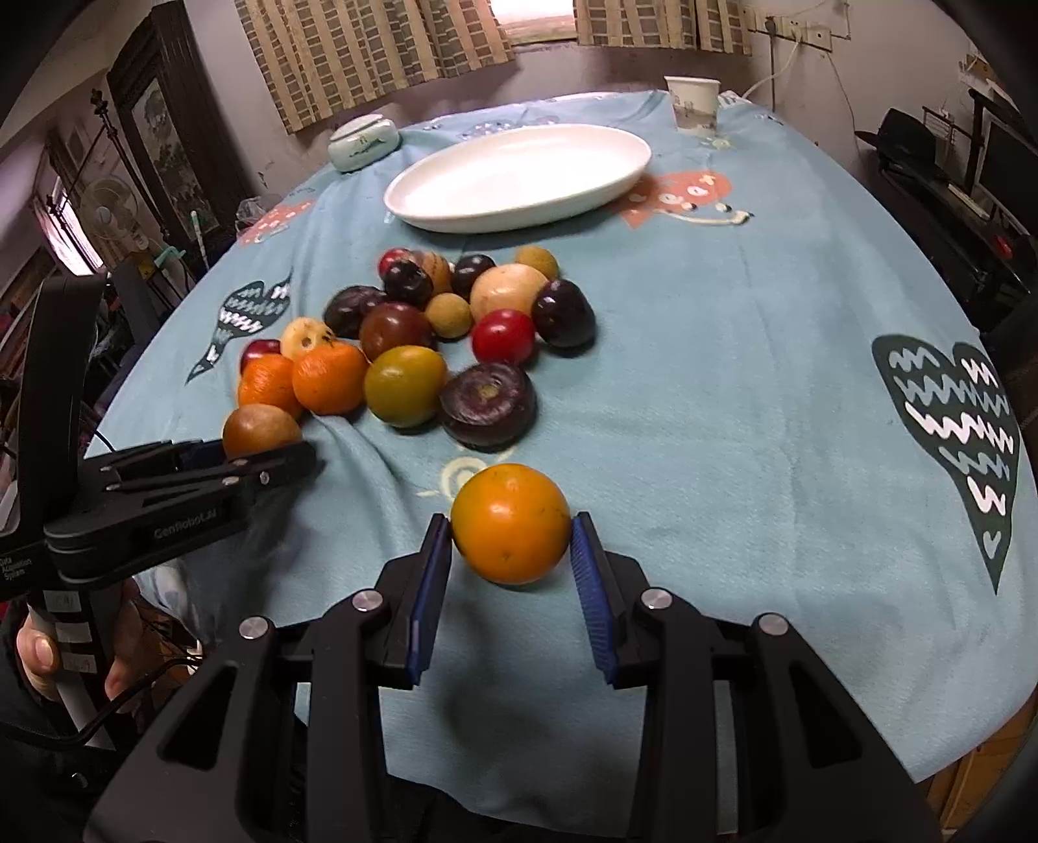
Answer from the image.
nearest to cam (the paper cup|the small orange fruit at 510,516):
The small orange fruit.
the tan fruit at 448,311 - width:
2.3 cm.
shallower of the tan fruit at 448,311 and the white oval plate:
The tan fruit.
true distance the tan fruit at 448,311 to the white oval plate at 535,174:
23.9 cm.
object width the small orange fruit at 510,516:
3.7 cm.
